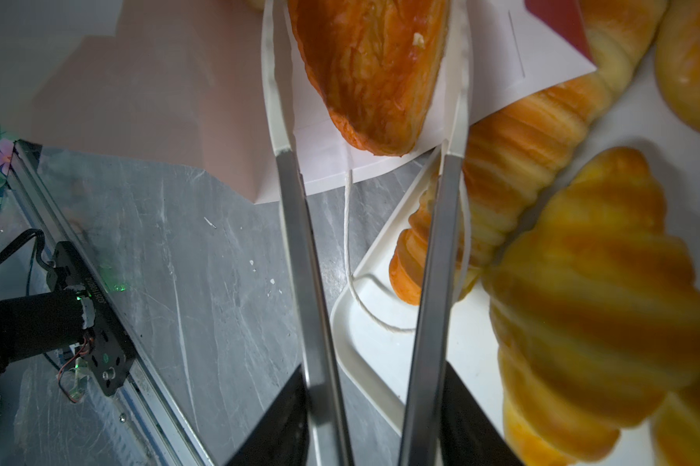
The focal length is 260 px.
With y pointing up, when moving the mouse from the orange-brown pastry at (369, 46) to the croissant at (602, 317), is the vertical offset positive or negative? negative
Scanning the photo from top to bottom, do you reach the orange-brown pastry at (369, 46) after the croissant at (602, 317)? no
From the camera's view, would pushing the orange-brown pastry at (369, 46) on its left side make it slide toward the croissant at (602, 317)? yes
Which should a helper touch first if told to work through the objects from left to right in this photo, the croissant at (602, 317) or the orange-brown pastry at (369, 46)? the orange-brown pastry
